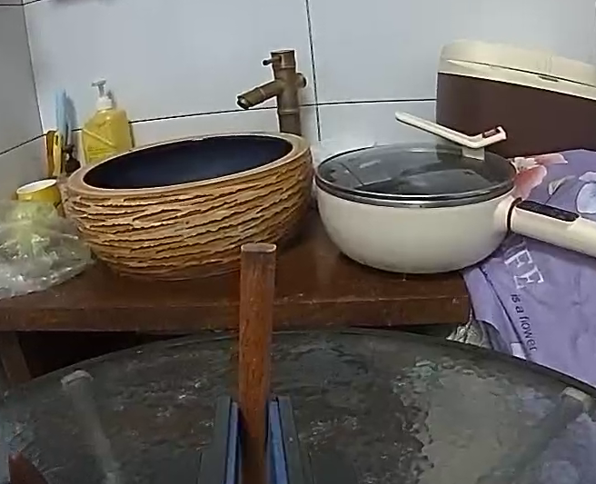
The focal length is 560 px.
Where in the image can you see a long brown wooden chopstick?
(255, 337)

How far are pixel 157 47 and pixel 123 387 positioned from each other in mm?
741

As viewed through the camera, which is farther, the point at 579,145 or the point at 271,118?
the point at 271,118

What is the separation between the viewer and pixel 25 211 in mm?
859

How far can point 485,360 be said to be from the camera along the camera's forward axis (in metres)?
0.548

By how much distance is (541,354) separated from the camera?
0.616 metres

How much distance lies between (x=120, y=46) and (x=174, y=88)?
0.146 metres

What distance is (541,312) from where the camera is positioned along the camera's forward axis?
644 millimetres

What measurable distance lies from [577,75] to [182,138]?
722 millimetres

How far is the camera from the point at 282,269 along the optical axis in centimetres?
79.0

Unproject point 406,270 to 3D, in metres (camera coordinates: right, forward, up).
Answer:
(0.141, 0.716, -0.036)

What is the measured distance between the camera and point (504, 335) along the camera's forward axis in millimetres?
646

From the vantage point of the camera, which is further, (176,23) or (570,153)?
(176,23)

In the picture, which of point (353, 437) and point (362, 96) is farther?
point (362, 96)

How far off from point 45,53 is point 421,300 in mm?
913

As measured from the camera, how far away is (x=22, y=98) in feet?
3.396

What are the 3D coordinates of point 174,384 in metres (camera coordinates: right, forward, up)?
(-0.126, 0.553, -0.147)

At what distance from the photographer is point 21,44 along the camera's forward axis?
101.9 centimetres
